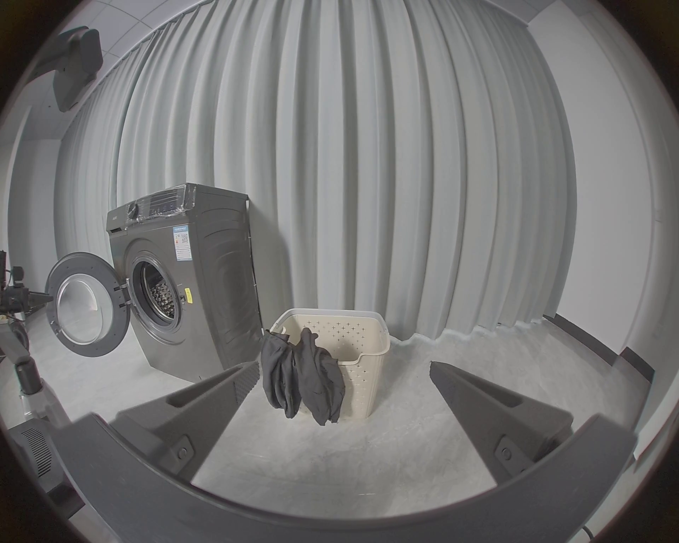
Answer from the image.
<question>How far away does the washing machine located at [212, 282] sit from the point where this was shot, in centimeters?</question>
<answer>From the lens, the washing machine located at [212, 282] is about 57.1 cm away.</answer>
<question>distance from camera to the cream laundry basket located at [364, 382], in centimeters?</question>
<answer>Relative to the camera, the cream laundry basket located at [364, 382] sits at a depth of 51.4 cm.</answer>
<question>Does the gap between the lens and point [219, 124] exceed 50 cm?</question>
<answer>yes</answer>
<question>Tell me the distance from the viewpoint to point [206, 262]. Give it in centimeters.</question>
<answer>Looking through the camera, point [206, 262] is about 54.3 cm away.</answer>
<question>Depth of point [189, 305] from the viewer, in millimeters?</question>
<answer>In this image, the depth of point [189, 305] is roughly 529 mm.</answer>
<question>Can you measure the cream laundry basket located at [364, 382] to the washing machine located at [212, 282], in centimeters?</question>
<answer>The vector from the cream laundry basket located at [364, 382] to the washing machine located at [212, 282] has a length of 61.6 cm.</answer>
